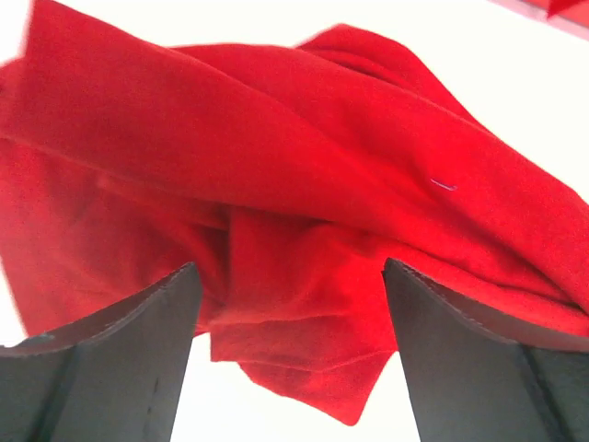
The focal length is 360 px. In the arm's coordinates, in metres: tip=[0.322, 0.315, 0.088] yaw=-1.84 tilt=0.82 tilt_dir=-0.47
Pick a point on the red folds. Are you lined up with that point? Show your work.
Red folds: at (304, 185)
Going straight down, the gripper lands at: (287, 263)
Error right in the picture ≈ 0.004 m
Error up in the picture ≈ 0.033 m
Picture right, in the arm's axes = (cos(yaw), sin(yaw)) = (cos(-1.84), sin(-1.84)) = (-0.266, -0.964)
Picture up, in the arm's axes = (-sin(yaw), cos(yaw)) = (0.964, -0.266)
Move = error right × picture right + error up × picture up = 0.004 × (-0.266, -0.964) + 0.033 × (0.964, -0.266) = (0.031, -0.013) m
Target = tip + move = (0.322, 0.315) + (0.031, -0.013) = (0.353, 0.302) m
Distance to move = √(0.031² + (-0.013)²) = 0.034 m
Lined up (within 0.02 m)? 0.034 ≥ 0.02, so no
